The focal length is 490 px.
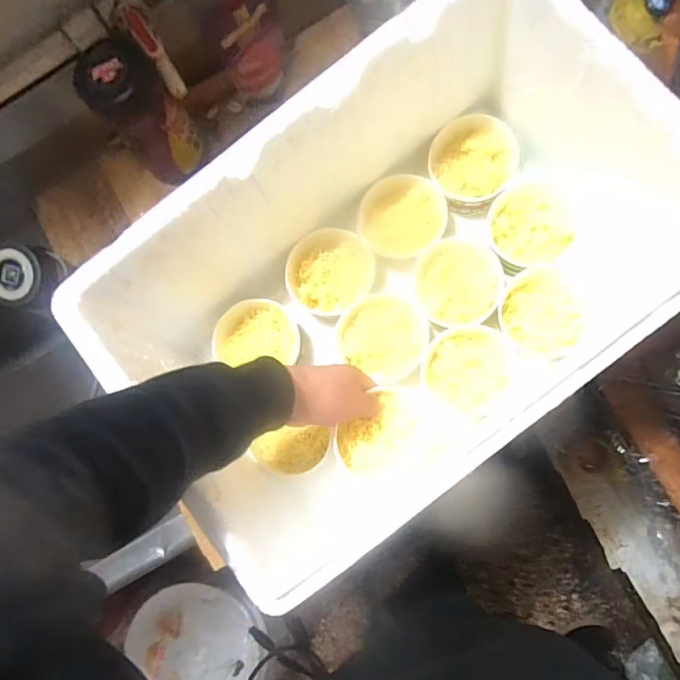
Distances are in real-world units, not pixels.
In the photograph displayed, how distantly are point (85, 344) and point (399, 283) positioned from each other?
1.090 ft

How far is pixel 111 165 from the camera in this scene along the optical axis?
77.2cm

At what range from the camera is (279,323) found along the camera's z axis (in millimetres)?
620

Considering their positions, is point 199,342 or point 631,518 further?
point 631,518

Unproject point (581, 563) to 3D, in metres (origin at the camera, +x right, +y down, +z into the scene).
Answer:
(0.636, 0.590, 1.160)

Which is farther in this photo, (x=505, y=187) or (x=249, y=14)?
(x=249, y=14)

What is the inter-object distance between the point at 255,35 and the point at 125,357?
43.7cm

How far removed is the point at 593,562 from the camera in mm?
1150

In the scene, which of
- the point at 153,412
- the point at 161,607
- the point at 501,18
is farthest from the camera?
the point at 161,607

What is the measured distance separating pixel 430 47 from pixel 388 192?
16.2 centimetres

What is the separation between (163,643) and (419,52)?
1211 mm

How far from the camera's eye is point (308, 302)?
0.619m

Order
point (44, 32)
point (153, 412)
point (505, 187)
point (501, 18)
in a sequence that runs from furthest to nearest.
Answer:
point (44, 32)
point (505, 187)
point (501, 18)
point (153, 412)

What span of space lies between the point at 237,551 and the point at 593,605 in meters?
1.187

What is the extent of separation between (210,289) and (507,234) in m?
0.354

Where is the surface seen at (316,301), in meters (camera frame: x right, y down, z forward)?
(-0.026, -0.040, 0.617)

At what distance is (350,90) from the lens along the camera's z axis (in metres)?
0.478

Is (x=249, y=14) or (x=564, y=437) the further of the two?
(x=564, y=437)

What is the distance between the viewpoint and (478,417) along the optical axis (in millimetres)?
567

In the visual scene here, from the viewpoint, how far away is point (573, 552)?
1.168 meters

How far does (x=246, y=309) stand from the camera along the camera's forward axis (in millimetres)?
623

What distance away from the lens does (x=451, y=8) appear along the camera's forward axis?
1.529ft

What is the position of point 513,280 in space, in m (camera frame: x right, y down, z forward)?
(0.200, -0.062, 0.559)
